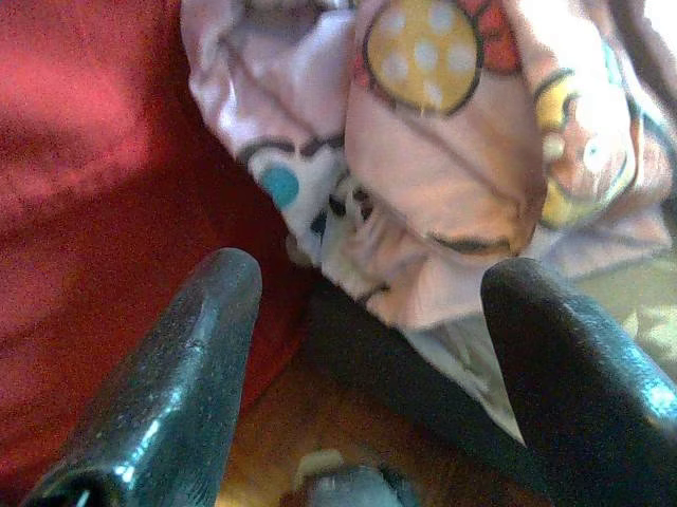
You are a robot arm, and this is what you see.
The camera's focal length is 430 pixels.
nearer of the spot at pixel x=70, y=412 and the spot at pixel x=69, y=264 ... spot at pixel x=69, y=264
the spot at pixel x=453, y=300 depth value (cm) ... 25.1
proximity winner the spot at pixel x=30, y=458 vs the spot at pixel x=661, y=34 ... spot at pixel x=661, y=34
depth of the spot at pixel x=366, y=222 (cm) ... 26.9
the spot at pixel x=38, y=465 distance to camera (cm) ... 32.5
